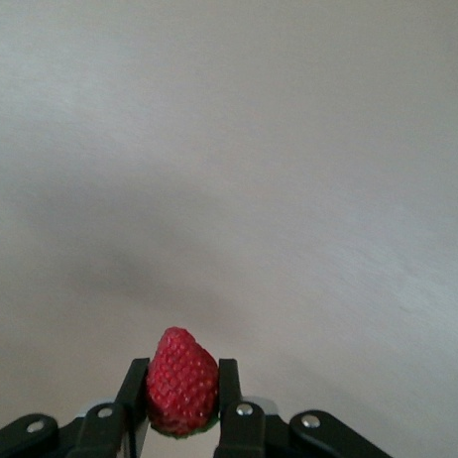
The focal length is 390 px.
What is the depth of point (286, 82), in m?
0.251
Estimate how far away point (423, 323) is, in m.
0.245
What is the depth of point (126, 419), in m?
0.120
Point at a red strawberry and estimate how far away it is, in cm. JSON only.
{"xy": [181, 381], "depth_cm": 13.5}
